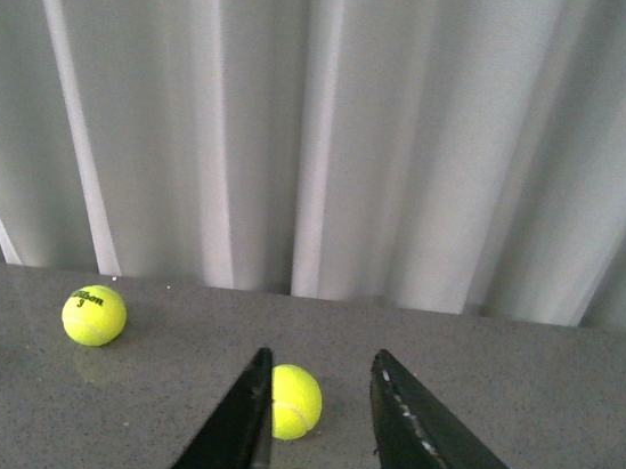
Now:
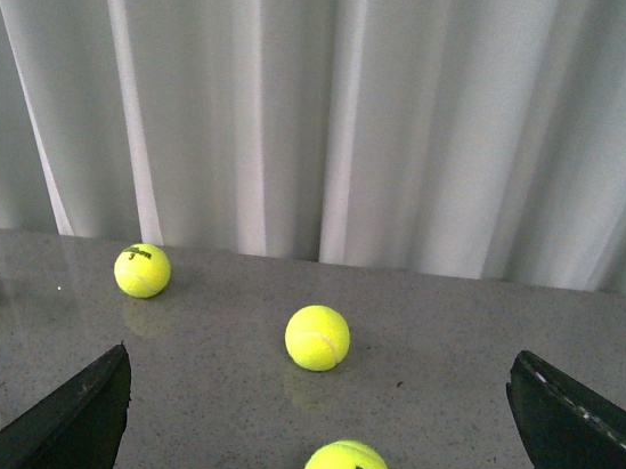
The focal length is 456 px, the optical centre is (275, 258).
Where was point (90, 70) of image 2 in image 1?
[30, 86]
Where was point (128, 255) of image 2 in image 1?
[76, 301]
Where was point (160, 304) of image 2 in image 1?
[114, 352]
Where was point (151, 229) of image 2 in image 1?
[107, 259]
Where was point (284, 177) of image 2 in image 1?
[252, 208]
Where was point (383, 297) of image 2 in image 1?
[359, 338]
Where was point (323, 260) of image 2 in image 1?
[295, 293]
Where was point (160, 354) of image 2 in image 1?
[112, 419]
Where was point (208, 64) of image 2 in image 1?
[164, 84]
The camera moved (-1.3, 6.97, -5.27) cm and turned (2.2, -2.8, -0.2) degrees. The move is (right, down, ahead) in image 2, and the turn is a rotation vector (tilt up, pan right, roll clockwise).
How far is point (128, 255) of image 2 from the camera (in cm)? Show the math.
Same point in image 1: (76, 301)
Lens distortion: small
Corrected for the turn = (76, 301) rotated by (-2.2, 2.8, 0.2) degrees = (101, 317)
Parallax in y = 317 − 255 = 62 px
Pixels from centre = 317 − 258 = 59 px
Depth = (focal length × move down − pixels from centre × move ahead) / parallax = (456 × 6.97 − 59 × (-5.27)) / 62 = (3178.32 − (-310.93)) / 62 = 3489.25 / 62 = 56.3 cm
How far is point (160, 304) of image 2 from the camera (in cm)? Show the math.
Same point in image 1: (114, 352)
Lens distortion: small
Corrected for the turn = (114, 352) rotated by (-2.2, 2.8, 0.2) degrees = (137, 368)
Parallax in y = 368 − 304 = 64 px
Pixels from centre = 368 − 258 = 110 px
Depth = (focal length × move down − pixels from centre × move ahead) / parallax = (456 × 6.97 − 110 × (-5.27)) / 64 = (3178.32 − (-579.7)) / 64 = 3758.02 / 64 = 58.7 cm
